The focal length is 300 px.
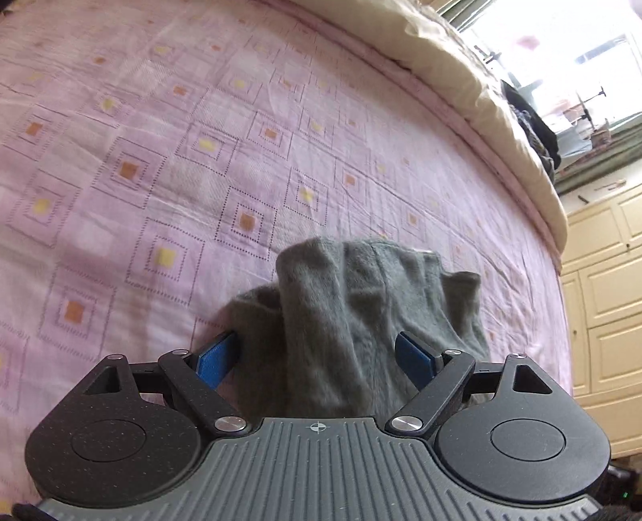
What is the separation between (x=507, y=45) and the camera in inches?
54.79

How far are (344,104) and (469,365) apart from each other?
30.7 centimetres

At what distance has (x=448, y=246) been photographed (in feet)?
1.058

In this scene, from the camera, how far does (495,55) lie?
1444 mm

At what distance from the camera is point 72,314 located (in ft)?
0.352

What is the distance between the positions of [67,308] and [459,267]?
360mm

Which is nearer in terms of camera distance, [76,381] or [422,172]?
[76,381]

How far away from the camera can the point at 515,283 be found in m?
0.441

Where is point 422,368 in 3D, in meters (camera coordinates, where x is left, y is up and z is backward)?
(-0.043, -0.041, -0.112)

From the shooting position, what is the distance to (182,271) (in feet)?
0.487

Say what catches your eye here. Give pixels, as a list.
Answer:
- bright window [581,60]

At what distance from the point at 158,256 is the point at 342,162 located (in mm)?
181

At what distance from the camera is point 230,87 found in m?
0.211

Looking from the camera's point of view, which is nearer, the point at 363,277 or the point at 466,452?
the point at 466,452

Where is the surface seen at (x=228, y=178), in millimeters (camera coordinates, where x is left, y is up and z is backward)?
(58, 58, -183)

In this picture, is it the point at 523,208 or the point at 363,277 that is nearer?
the point at 363,277

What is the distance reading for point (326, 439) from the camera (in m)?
0.055

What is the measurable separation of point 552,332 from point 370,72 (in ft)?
2.278
